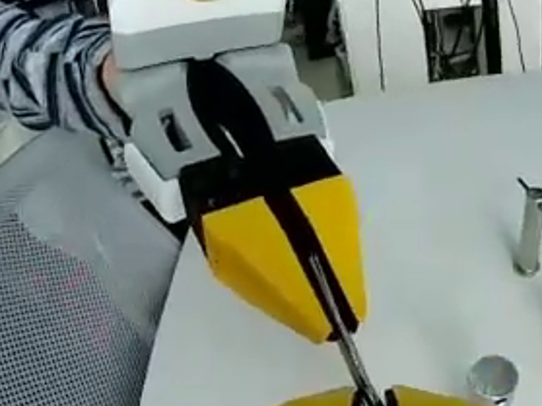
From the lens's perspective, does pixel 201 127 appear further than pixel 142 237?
No

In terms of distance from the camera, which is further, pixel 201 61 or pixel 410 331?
pixel 410 331

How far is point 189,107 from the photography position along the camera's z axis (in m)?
0.15

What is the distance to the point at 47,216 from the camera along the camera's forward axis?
0.968ft

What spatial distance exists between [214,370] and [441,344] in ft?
0.47

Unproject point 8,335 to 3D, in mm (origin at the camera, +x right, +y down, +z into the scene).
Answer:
(-183, 86, 229)

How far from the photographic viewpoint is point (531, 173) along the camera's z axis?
0.32 meters

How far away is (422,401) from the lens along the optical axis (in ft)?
0.31

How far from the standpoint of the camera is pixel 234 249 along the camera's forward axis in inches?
4.57

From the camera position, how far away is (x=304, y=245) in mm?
124

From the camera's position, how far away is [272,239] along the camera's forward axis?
119mm

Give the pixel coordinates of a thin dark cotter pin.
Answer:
(344, 337)

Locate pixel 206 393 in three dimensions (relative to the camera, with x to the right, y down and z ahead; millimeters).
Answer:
(-44, 117, 236)

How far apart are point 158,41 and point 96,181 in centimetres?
22.8

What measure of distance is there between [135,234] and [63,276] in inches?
3.37

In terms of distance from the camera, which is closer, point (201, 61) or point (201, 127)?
point (201, 127)

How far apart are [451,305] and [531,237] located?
0.07m

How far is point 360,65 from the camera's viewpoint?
198.5 centimetres
